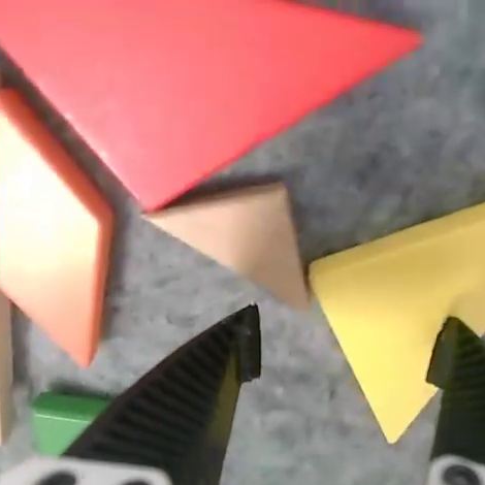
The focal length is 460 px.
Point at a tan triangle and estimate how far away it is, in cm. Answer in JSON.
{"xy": [241, 237], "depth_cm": 11.1}
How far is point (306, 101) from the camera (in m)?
0.093
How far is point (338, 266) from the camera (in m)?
0.115
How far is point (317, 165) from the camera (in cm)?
10.9
